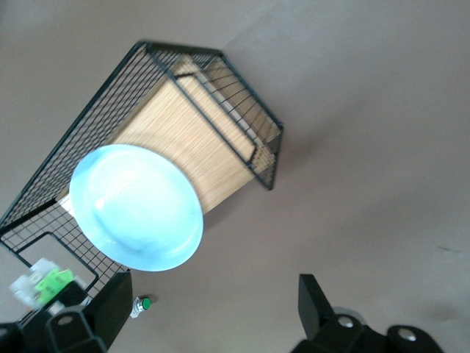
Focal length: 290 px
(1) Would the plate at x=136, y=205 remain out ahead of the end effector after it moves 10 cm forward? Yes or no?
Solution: yes
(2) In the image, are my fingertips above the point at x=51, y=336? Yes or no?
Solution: Yes.
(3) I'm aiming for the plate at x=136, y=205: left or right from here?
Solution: Horizontally, the plate at x=136, y=205 is offset from the gripper to the left.
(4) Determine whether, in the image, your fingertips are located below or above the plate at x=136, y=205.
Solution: In the image, the fingertips are below the plate at x=136, y=205.
